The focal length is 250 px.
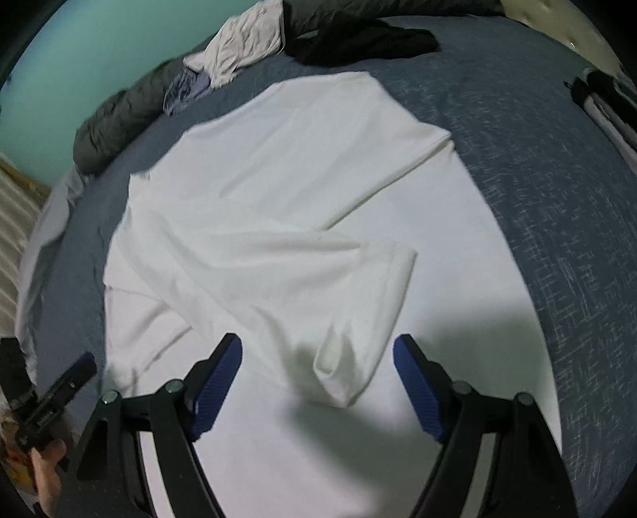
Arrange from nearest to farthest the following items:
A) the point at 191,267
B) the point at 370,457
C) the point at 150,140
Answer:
1. the point at 370,457
2. the point at 191,267
3. the point at 150,140

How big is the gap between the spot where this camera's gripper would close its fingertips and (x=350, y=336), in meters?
0.02

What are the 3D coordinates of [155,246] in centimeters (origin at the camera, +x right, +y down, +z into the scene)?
(-19.2, -3.4, 24.3)

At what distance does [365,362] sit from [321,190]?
5.41 inches

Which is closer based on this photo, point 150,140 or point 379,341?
point 379,341

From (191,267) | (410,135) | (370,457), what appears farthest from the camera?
(191,267)

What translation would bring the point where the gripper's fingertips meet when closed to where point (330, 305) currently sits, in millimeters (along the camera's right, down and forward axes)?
(7, -17, 26)

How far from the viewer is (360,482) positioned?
0.347ft

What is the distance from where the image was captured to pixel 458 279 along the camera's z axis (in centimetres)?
13.2

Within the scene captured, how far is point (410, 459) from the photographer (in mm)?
103

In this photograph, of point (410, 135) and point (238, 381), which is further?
point (410, 135)

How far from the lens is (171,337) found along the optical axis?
195 millimetres

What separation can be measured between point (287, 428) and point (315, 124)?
10.98 inches

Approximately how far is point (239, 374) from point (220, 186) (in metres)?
0.20

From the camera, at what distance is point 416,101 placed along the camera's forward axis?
213mm

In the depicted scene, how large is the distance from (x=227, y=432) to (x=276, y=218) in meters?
0.17

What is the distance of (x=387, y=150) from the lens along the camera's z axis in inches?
7.35

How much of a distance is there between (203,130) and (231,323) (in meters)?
0.37

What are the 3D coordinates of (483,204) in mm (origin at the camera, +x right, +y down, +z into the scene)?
(120, -51, 143)

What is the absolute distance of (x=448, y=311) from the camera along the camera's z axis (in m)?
0.13

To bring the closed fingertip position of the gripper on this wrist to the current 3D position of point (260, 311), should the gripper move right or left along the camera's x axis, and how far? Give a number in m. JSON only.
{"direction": "left", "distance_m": 0.043}

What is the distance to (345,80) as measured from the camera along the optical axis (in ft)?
0.85

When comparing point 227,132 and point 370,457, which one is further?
point 227,132

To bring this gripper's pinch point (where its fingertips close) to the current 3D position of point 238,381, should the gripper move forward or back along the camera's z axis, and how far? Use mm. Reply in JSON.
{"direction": "forward", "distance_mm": 28}

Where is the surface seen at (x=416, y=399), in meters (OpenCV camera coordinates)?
(0.036, 0.046, 0.077)

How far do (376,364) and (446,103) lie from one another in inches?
10.94

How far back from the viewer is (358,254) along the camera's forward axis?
0.538ft
